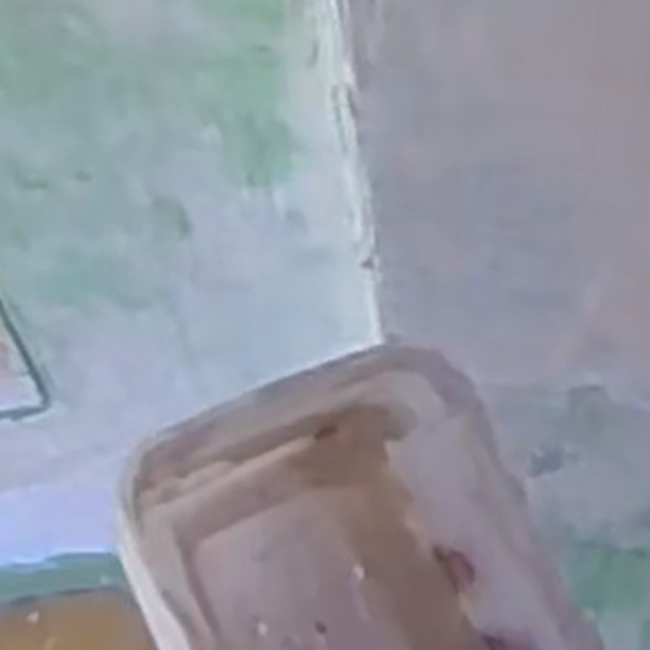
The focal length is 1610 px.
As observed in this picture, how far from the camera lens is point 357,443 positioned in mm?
490

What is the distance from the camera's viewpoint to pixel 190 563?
17.91 inches

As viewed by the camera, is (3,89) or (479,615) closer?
(479,615)

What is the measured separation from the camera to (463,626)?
48.4 cm

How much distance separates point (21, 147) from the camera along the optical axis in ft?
4.228

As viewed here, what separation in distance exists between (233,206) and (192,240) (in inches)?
2.18

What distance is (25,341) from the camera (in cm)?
148.2

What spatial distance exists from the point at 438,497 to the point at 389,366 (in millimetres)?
50

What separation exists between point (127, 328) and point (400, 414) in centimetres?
99.5

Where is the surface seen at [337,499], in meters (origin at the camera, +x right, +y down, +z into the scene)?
(0.004, 0.052, 0.480)

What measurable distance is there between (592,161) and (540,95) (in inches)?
1.77

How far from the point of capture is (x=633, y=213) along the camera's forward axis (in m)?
0.618

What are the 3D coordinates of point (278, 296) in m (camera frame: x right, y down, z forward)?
(-0.040, -0.024, 1.413)

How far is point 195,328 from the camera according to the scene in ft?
4.769

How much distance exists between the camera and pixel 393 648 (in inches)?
18.58

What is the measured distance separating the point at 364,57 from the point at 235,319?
3.030ft

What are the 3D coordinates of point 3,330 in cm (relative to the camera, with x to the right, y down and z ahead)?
(-28.8, 0.6, 146.9)

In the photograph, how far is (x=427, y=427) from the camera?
1.571ft

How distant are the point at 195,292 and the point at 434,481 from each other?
955 mm
